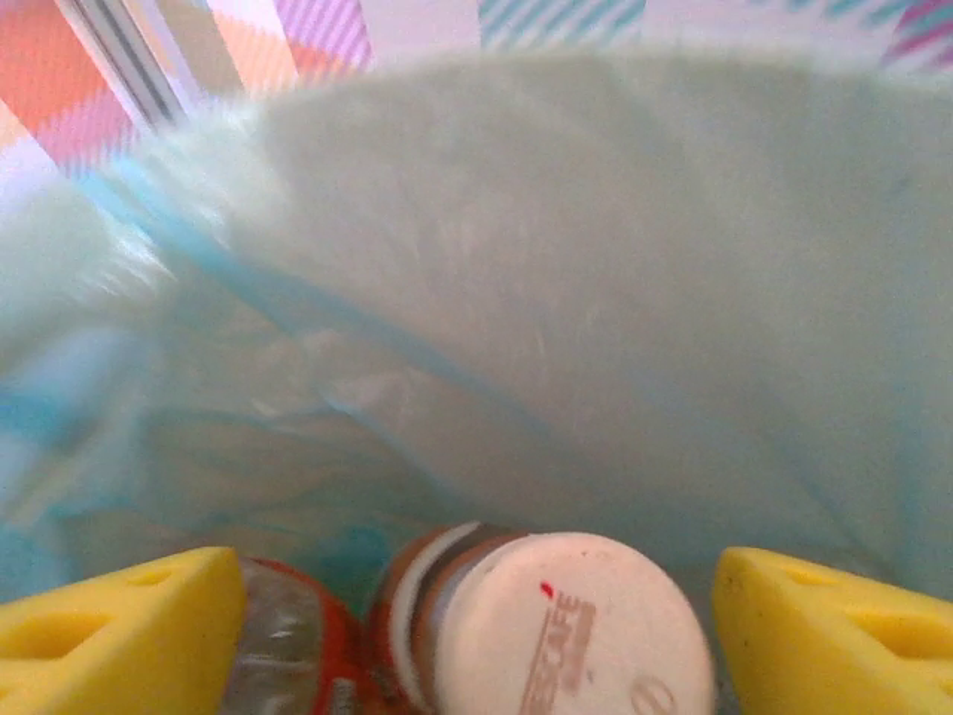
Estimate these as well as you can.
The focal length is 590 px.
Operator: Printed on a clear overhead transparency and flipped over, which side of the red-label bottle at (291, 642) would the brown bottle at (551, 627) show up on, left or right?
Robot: left
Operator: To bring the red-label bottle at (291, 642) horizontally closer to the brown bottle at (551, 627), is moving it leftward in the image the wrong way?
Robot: yes
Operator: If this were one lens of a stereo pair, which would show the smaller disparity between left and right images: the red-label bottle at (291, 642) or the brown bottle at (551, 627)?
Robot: the red-label bottle
